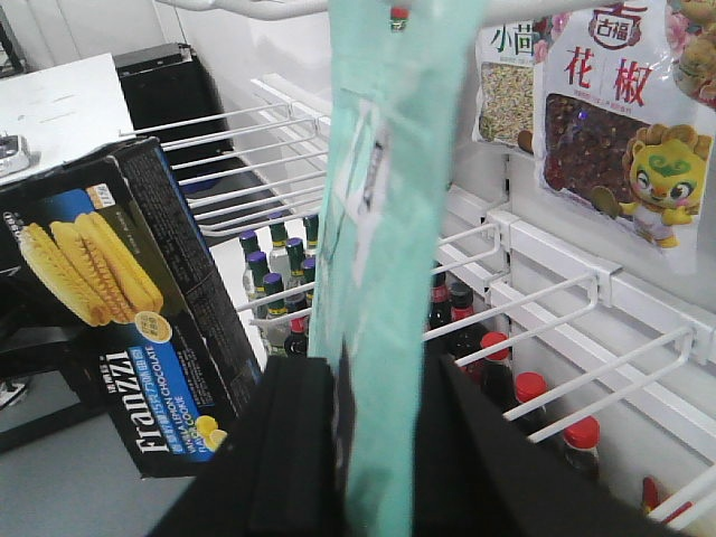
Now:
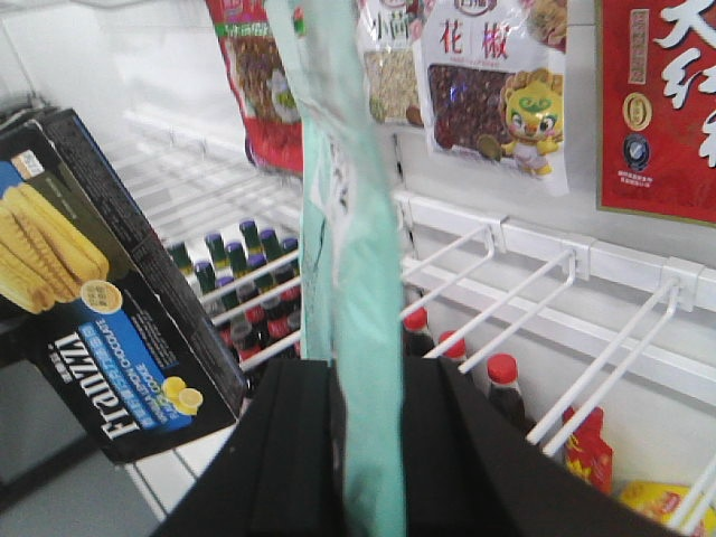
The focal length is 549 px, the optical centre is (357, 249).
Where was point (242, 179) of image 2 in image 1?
hidden
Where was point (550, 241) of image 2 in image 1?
[667, 310]
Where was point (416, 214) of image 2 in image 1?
[515, 240]
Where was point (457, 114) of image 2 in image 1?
[572, 155]
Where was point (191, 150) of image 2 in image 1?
[306, 127]
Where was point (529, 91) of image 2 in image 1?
[664, 149]
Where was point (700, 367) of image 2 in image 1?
out of view
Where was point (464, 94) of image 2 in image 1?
[585, 135]
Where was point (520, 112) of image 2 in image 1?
[648, 171]
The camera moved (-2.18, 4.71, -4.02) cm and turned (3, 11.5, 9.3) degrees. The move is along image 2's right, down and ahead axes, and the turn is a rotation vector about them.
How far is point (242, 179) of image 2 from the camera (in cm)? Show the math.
Match in image 1: hidden, so can't triangulate
Estimated depth ≈ 96.4 cm
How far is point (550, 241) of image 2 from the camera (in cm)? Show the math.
Match in image 1: (667, 310)
Lens distortion: small
Without the rotation = (667, 310) rotated by (-3, -11.5, -9.3) degrees = (544, 294)
Shift in y = 294 - 241 = 53 px
Pixels from centre = 294 - 249 = 45 px
Depth = (focal length * move down - pixels from centre * move ahead) / shift = (549 * 4.71 - 45 * (-4.02)) / 53 = (2585.79 - (-180.9)) / 53 = 2766.69 / 53 = 52.2 cm
